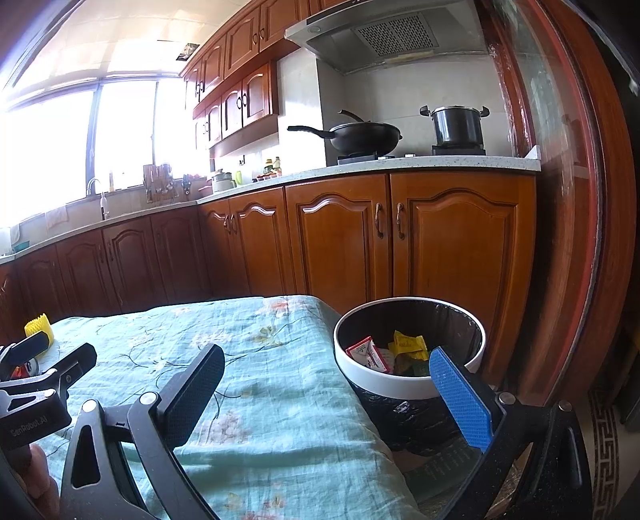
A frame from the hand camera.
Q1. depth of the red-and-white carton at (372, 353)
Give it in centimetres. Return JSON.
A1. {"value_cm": 27.5}

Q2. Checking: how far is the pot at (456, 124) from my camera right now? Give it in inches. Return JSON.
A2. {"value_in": 27.2}

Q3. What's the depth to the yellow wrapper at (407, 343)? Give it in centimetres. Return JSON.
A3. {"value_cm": 37.9}

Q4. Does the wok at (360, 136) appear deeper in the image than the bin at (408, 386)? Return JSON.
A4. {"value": true}

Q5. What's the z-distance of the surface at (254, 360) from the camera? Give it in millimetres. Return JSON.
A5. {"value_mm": 313}

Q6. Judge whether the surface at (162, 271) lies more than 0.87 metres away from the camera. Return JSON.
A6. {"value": true}

